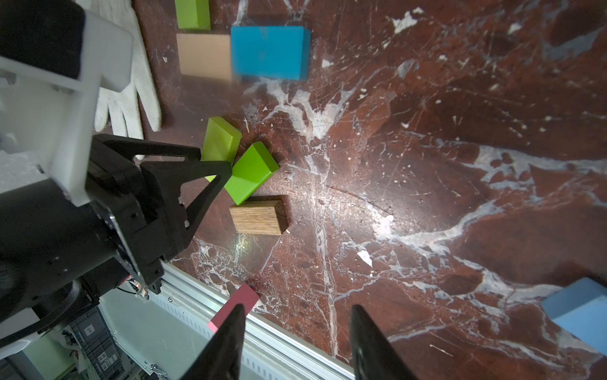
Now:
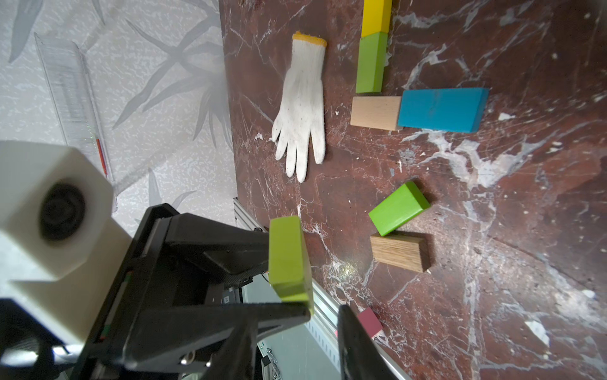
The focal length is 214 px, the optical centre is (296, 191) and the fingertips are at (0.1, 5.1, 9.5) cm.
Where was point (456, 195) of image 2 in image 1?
[299, 151]
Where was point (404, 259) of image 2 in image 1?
[264, 225]
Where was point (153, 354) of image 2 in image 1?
out of view
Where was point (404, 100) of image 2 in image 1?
[234, 40]
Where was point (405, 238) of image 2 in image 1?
[262, 203]
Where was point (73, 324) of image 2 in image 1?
out of view
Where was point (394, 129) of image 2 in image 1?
[232, 79]
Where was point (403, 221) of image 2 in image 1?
[257, 185]
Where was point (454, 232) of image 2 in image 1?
[302, 188]
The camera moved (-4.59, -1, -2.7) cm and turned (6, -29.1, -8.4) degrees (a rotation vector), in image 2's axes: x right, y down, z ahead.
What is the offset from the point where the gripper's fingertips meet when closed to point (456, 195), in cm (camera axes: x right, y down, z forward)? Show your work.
Match in image 1: (299, 151)
Lens distortion: small
Without the rotation = (299, 151) rotated by (-6, 29.1, 8.4) degrees = (423, 180)
Shift in x = 423 − 456 = -33 px
Pixels from centre = 423 − 296 = 127 px
Depth = (focal length × move right − pixels from centre × move ahead) ÷ shift = (214 × (-4.59) − 127 × (-2.7)) ÷ (-33) = (-982.26 − (-342.9)) ÷ (-33) = -639.36 ÷ (-33) = 19.4 cm
Right of the camera = (x − centre x) × depth ÷ focal length = (456 − 296) × 19.4 ÷ 214 = 14.5 cm
Down from the camera = (y − centre y) × depth ÷ focal length = (195 − 191) × 19.4 ÷ 214 = 0.4 cm
Offset = (right, down, depth) − fingertips = (14.5, 0.4, 19.4) − (0.1, 5.1, 9.5) = (14.4, -4.7, 9.9) cm
Between the fingers? no
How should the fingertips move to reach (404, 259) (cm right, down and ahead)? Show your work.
Match in image 1: (264, 225)
Lens distortion: small
Without the rotation = (264, 225) rotated by (-6, 29.1, 8.4) degrees = (370, 254)
Shift in x = 370 − 404 = -34 px
Pixels from centre = 370 − 296 = 74 px
Depth = (focal length × move right − pixels from centre × move ahead) ÷ shift = (214 × (-4.59) − 74 × (-2.7)) ÷ (-34) = (-982.26 − (-199.8)) ÷ (-34) = -782.46 ÷ (-34) = 23.0 cm
Right of the camera ≈ 11.6 cm
Down from the camera ≈ 6.8 cm
Offset = (right, down, depth) − fingertips = (11.6, 6.8, 23.0) − (0.1, 5.1, 9.5) = (11.5, 1.7, 13.5) cm
Between the fingers? no
